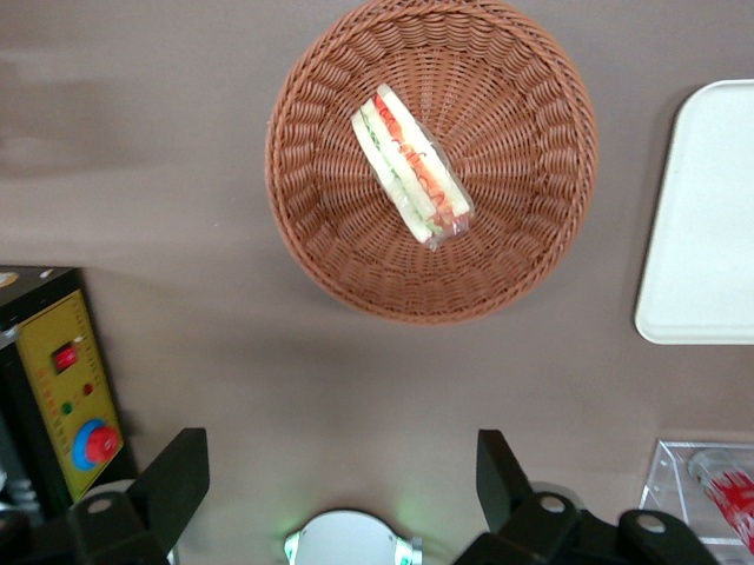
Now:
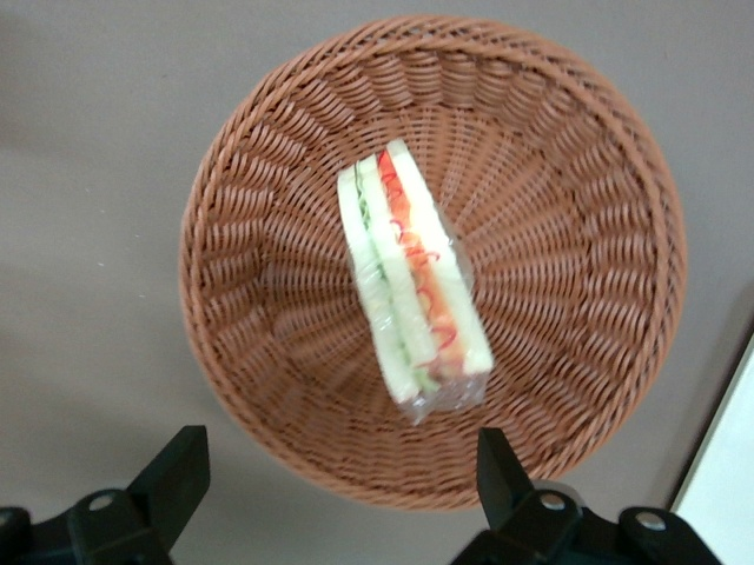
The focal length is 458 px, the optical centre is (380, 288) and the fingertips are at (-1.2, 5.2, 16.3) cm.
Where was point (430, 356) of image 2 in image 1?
[433, 212]
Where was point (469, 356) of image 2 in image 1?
[454, 205]
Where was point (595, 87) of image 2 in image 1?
[501, 11]
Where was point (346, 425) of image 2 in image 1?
[403, 283]
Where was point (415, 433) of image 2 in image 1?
[449, 277]
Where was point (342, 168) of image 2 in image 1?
[352, 114]
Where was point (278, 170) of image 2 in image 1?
[312, 127]
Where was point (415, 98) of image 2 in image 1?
[386, 50]
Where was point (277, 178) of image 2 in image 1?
[312, 133]
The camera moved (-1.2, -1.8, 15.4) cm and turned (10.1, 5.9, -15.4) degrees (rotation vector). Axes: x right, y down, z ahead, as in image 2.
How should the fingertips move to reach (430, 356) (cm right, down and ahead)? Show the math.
Match in image 1: (433, 212)
Lens distortion: small
With the camera's turn undone = (433, 212) rotated by (-10.1, -5.9, 15.4) degrees = (393, 303)
Shift in y = 303 - 356 = -53 px
Pixels from centre = 303 - 288 = 15 px
Depth = (focal length · move down - pixels from centre · move ahead) / shift = (458 · (-1.8) - 15 · 15.4) / (-53) = (-824.4 - 231) / (-53) = -1055.4 / (-53) = 19.9 cm
Right of the camera = (x - centre x) · depth / focal length = (430 - 380) · 19.9 / 458 = 2.2 cm
Down from the camera = (y - centre y) · depth / focal length = (356 - 288) · 19.9 / 458 = 3.0 cm
From the fingertips = (right, down, depth) - fingertips = (2.2, 3.0, 19.9) - (-1.2, 5.2, 16.3) = (3.4, -2.2, 3.6) cm
Between the fingers? no
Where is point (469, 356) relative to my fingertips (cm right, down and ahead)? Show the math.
Match in image 1: (454, 205)
Lens distortion: small
With the camera's turn undone = (454, 205) rotated by (-10.1, -5.9, 15.4) degrees = (414, 302)
Shift in x = 414 - 469 = -55 px
Pixels from centre = 414 - 380 = 34 px
Depth = (focal length · move right - pixels from centre · move ahead) / shift = (458 · (-1.2) - 34 · 15.4) / (-55) = (-549.6 - 523.6) / (-55) = -1073.2 / (-55) = 19.5 cm
Right of the camera = (x - centre x) · depth / focal length = (469 - 380) · 19.5 / 458 = 3.8 cm
Down from the camera = (y - centre y) · depth / focal length = (356 - 288) · 19.5 / 458 = 2.9 cm
From the fingertips = (right, down, depth) - fingertips = (3.8, 2.9, 19.5) - (-1.2, 5.2, 16.3) = (5.0, -2.3, 3.2) cm
Between the fingers? no
